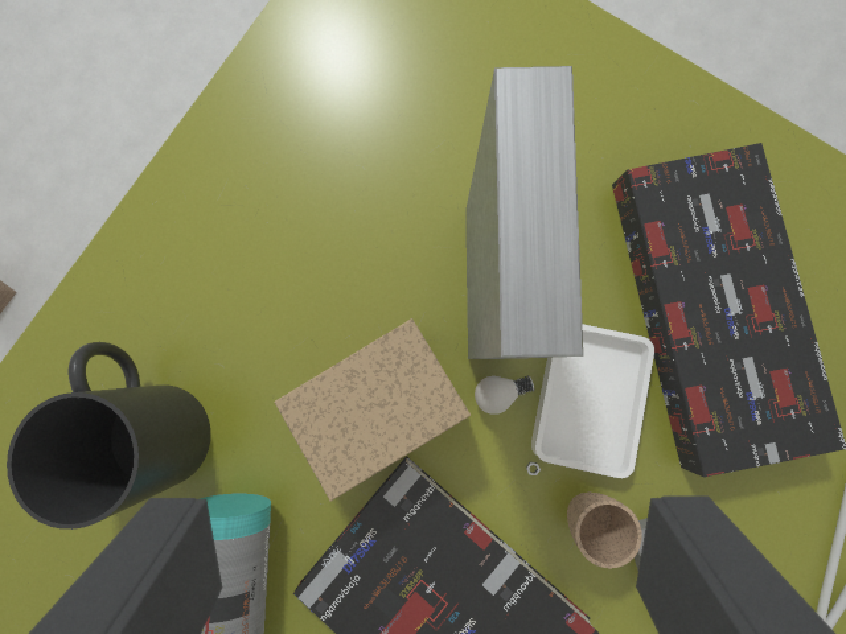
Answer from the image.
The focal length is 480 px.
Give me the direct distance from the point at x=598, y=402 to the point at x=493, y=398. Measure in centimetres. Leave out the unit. 9
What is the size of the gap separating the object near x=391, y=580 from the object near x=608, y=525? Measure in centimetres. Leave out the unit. 4
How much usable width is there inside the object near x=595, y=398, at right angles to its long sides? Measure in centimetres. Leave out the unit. 7
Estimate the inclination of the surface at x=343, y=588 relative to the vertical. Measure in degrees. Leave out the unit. 90
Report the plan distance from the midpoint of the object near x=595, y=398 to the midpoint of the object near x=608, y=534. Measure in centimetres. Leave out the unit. 9
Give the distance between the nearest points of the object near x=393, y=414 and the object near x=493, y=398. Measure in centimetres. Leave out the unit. 1
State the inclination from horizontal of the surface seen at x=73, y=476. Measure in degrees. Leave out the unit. 90
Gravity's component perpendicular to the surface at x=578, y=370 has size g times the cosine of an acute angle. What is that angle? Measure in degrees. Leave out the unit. 0
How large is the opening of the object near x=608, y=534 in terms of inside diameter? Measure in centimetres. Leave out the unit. 4
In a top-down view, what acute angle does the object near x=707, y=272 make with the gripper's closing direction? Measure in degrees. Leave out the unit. 79
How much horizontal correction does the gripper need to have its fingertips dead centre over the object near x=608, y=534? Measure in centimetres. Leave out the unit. 16
